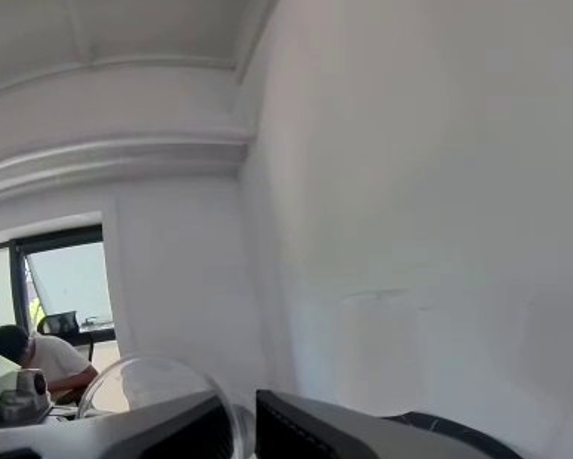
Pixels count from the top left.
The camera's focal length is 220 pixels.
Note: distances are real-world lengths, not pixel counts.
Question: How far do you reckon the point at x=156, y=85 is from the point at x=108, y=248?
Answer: approximately 1.45 metres

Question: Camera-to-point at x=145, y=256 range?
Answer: approximately 1.37 metres

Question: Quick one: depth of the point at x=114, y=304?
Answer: approximately 1.19 metres

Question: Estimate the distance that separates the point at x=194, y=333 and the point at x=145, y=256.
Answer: approximately 0.66 metres

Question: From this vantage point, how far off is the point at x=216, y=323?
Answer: approximately 1.46 metres

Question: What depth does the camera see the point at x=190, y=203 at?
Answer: approximately 1.60 metres

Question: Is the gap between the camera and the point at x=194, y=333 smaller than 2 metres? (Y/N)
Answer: Y

